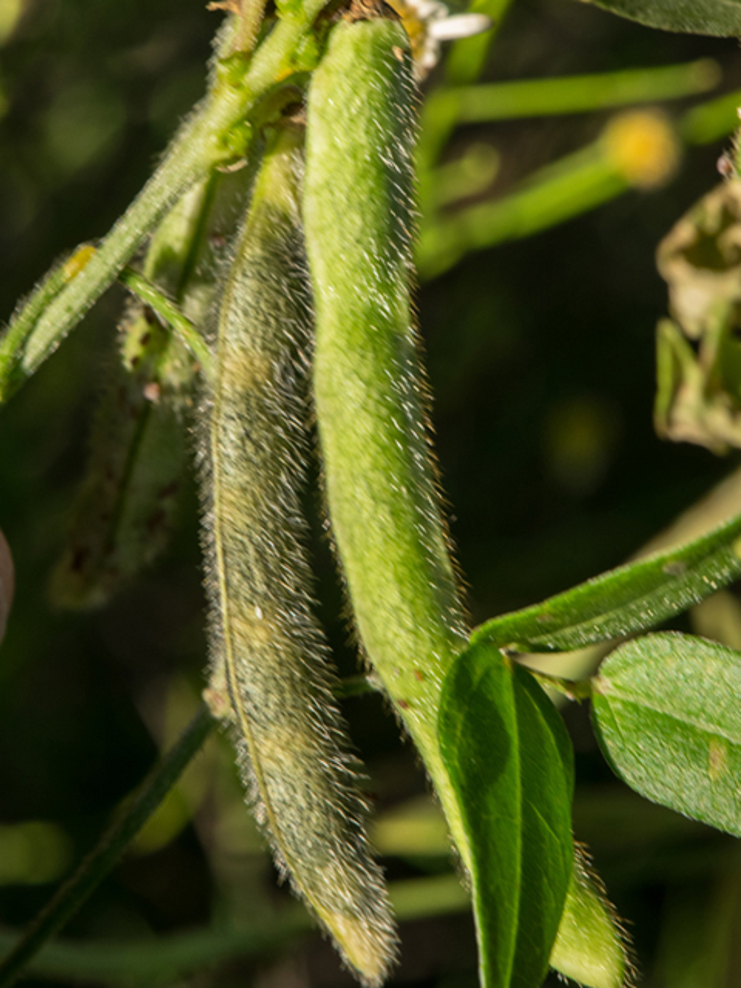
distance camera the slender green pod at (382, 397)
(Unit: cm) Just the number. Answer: 9.9
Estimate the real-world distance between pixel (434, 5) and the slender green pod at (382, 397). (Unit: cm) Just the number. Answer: 4.8
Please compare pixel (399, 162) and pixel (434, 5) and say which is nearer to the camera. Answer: pixel (399, 162)
